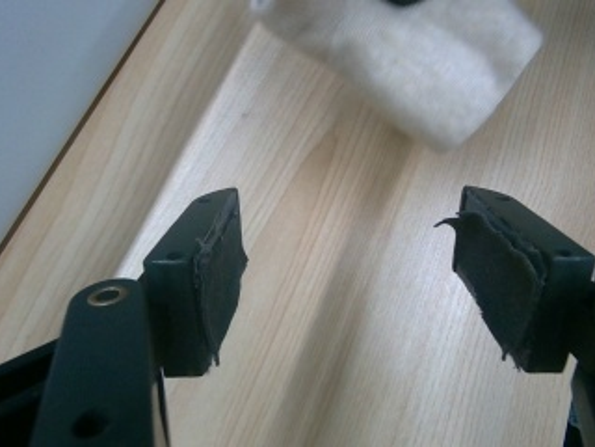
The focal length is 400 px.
Of the cloth seen at (421,64) and the spot at pixel (495,123), the lower depth value goes to the cloth seen at (421,64).
Between the spot at pixel (179,406) and the spot at pixel (545,43), the one more in the foreground is the spot at pixel (179,406).
The depth at the spot at pixel (28,71) is 137 millimetres.
From the cloth seen at (421,64) to the spot at pixel (495,123) it is 80 millimetres.
The depth of the spot at pixel (502,34) is 108 millimetres.
The depth of the spot at pixel (84,270) is 157 millimetres.
The distance from the camera to the spot at pixel (456,297) comes out to 152 millimetres.
